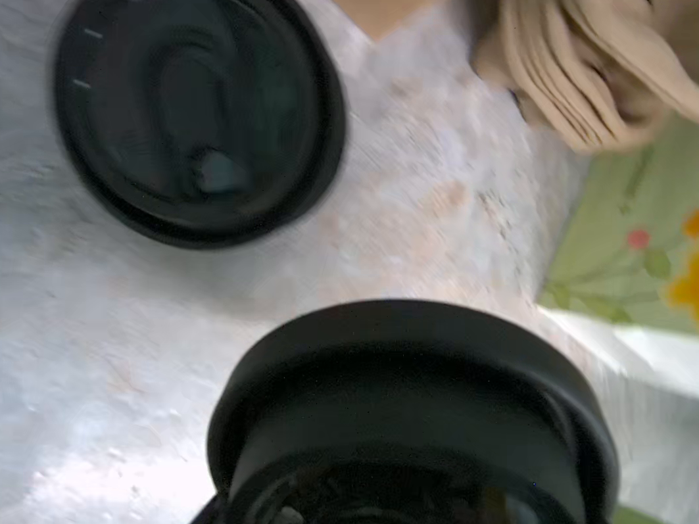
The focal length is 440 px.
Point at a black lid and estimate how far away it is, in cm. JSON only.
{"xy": [198, 84], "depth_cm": 13.1}
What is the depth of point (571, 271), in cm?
27.9
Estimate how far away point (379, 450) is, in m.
0.066
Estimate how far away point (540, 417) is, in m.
0.076
